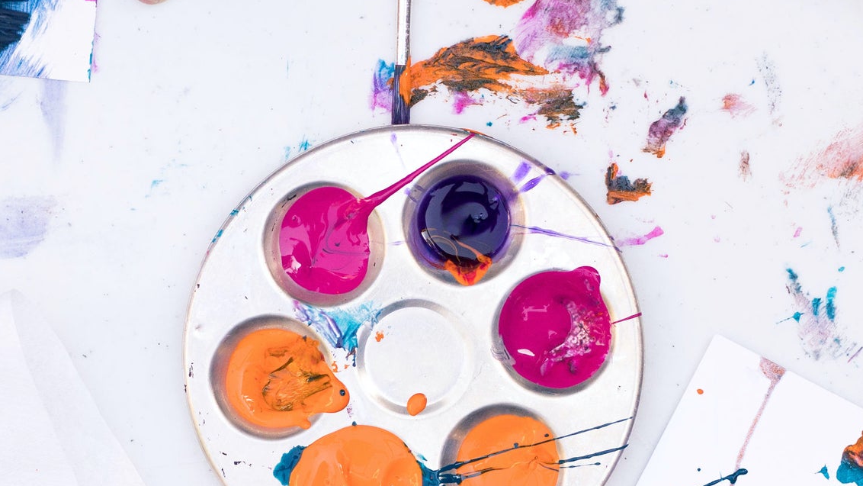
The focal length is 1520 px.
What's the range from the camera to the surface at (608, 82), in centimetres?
58.6 centimetres, roughly.
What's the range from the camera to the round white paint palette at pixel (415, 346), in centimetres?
56.8 centimetres, roughly.
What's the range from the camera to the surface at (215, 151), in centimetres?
58.2 centimetres, roughly.
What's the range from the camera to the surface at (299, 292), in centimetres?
56.4 centimetres, roughly.
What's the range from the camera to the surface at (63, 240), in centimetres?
58.0 centimetres, roughly.
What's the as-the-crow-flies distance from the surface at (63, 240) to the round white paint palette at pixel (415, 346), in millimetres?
139 millimetres or so.
